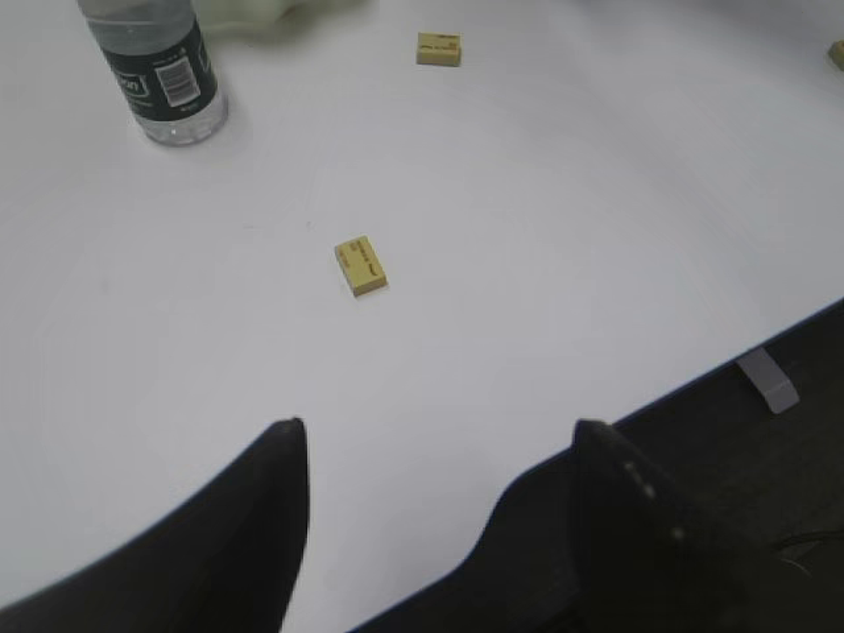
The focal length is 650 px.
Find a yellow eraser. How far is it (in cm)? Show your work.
Pixel: (356, 256)
Opposite edges: (350, 241), (371, 290)
Size in pixels = sqrt((371 - 350)^2 + (290 - 241)^2) = 53 px
Physical size: about 3.3 cm
Distance = focal length * physical size / size in pixels = 650 * 3.3 / 53 = 40.5 cm
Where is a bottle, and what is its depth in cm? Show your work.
Pixel: (150, 42)
Opposite edges: (117, 80), (202, 41)
Size in pixels = sqrt((202 - 117)^2 + (80 - 41)^2) = 94 px
Physical size: about 5.6 cm
Distance = focal length * physical size / size in pixels = 650 * 5.6 / 94 = 38.7 cm
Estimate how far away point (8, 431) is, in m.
0.341
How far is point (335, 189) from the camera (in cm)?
42.5
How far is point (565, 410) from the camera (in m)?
0.353
